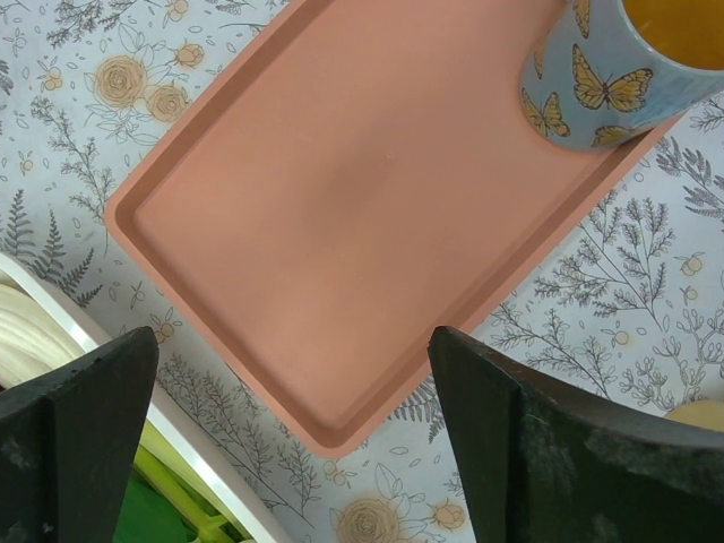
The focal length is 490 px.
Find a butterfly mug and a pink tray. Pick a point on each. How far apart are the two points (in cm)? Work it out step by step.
Butterfly mug: at (626, 68), depth ≈ 22.3 cm
Pink tray: at (354, 226), depth ≈ 33.1 cm
Offset in the image plane ≈ 12.8 cm
Depth offset = 33.1 − 22.3 = 10.8 cm
Straight-line distance = √(offset in the image plane² + depth offset²) = √(12.8² + 10.8²) = 16.7 cm
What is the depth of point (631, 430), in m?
0.070
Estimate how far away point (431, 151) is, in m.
0.329
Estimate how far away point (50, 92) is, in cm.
36.6
